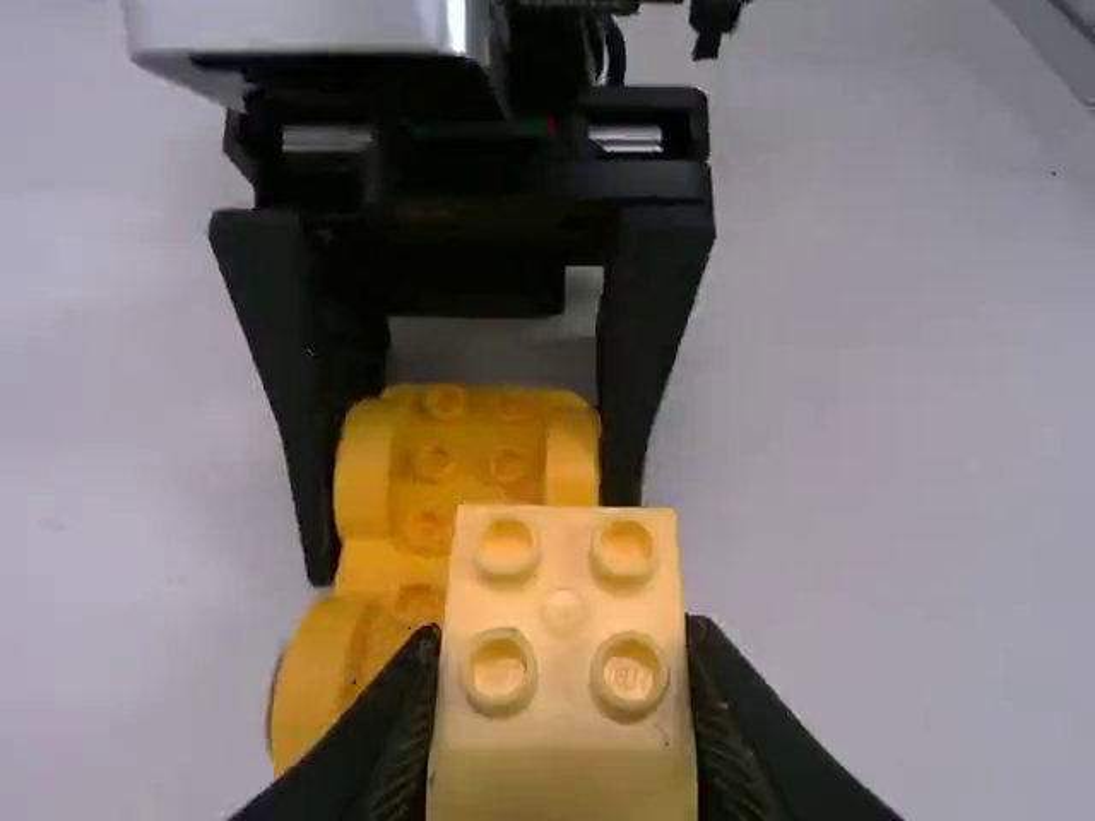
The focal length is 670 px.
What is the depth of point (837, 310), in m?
0.211
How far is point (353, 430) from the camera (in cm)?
13.8
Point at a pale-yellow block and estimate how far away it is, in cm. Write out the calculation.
Location: (565, 738)
Edges: (440, 661), (686, 661)
Span in the image = 686 − 440 = 246 px
Real span ≈ 3.1 cm
Depth = focal length × real span ÷ span in the image = 670 × 3.1 ÷ 246 = 8.4 cm
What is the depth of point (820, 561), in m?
0.164
